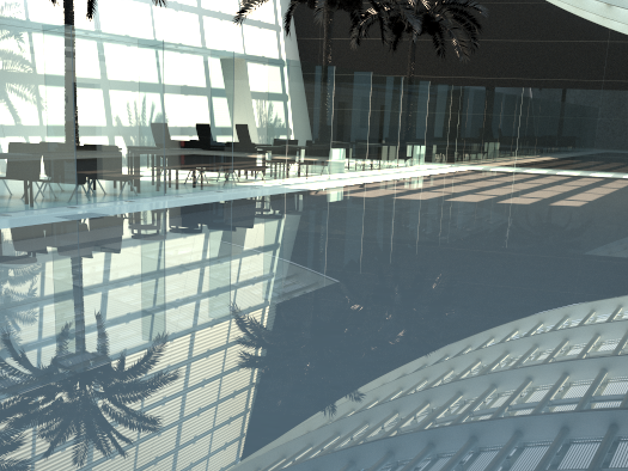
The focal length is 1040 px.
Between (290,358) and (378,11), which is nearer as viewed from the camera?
(290,358)

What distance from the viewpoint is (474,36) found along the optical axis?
1586 inches

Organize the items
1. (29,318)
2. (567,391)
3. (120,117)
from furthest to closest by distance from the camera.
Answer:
1. (120,117)
2. (29,318)
3. (567,391)

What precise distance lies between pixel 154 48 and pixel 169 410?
14540mm

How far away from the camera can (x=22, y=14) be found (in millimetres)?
26819

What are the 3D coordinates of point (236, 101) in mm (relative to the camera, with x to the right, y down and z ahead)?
(-1591, -2634, 22557)

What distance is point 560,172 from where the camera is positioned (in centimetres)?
3730

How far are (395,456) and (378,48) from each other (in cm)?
3749

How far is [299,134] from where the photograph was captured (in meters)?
25.8

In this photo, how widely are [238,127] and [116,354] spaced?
1606 centimetres

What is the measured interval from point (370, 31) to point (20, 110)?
27.1 meters

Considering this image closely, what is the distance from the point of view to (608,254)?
45.7 ft

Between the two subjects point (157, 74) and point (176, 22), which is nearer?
point (157, 74)

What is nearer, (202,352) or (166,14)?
(202,352)

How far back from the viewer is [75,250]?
1217 cm

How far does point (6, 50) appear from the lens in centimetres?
1565

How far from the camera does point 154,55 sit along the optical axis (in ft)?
63.9

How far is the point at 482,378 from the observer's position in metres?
6.70

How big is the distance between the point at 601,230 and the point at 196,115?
806 cm

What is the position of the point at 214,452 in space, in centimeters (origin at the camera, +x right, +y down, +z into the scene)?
(-48, 102, 492)

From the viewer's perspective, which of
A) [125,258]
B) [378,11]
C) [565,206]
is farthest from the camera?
[378,11]

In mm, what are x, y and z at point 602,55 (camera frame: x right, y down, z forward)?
(9857, -5912, 38672)

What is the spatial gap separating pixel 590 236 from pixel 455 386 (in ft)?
33.8
